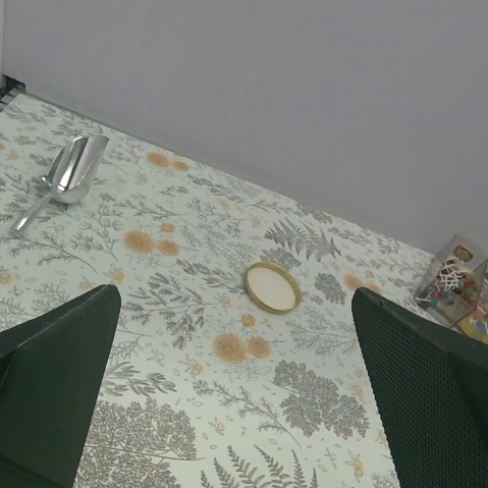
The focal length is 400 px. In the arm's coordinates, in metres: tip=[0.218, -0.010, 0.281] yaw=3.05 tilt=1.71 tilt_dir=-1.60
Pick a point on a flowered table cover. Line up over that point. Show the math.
Flowered table cover: at (225, 393)
Going straight down, the gripper lands: below the image
Gap right in the image ≈ 0.112 m
Gap up in the image ≈ 0.116 m
Image right, in the arm's axes = (cos(yaw), sin(yaw)) = (cos(3.05), sin(3.05)) = (-0.996, 0.091)
Image up, in the arm's axes = (-sin(yaw), cos(yaw)) = (-0.091, -0.996)
Move = gap right × image right + gap up × image up = 0.112 × (-0.996, 0.091) + 0.116 × (-0.091, -0.996) = (-0.122, -0.105) m
New position = tip + move = (0.218, -0.010) + (-0.122, -0.105) = (0.096, -0.115) m
Length of the move = √((-0.122)² + (-0.105)²) = 0.161 m
Lined up before moving (within 0.02 m)? 0.161 ≥ 0.02, so no
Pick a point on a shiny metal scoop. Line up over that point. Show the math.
Shiny metal scoop: at (68, 179)
Going straight down, the gripper lands: below the image
Gap right in the image ≈ -0.125 m
Gap up in the image ≈ 0.332 m
Image right, in the arm's axes = (cos(yaw), sin(yaw)) = (cos(3.05), sin(3.05)) = (-0.996, 0.091)
Image up, in the arm's axes = (-sin(yaw), cos(yaw)) = (-0.091, -0.996)
Move = gap right × image right + gap up × image up = -0.125 × (-0.996, 0.091) + 0.332 × (-0.091, -0.996) = (0.094, -0.342) m
New position = tip + move = (0.218, -0.010) + (0.094, -0.342) = (0.312, -0.352) m
Length of the move = √(0.094² + (-0.342)²) = 0.355 m
Lined up before moving (within 0.02 m)? 0.355 ≥ 0.02, so no
